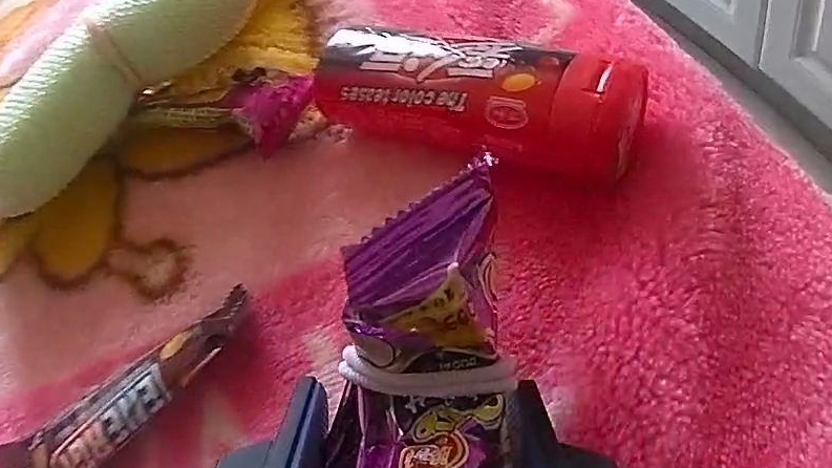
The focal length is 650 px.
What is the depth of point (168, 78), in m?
0.204
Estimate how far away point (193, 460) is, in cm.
13.8
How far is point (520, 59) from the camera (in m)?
0.155
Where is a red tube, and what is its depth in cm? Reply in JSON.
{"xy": [564, 111], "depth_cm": 14.5}
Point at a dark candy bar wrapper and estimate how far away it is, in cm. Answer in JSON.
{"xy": [57, 467], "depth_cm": 13.3}
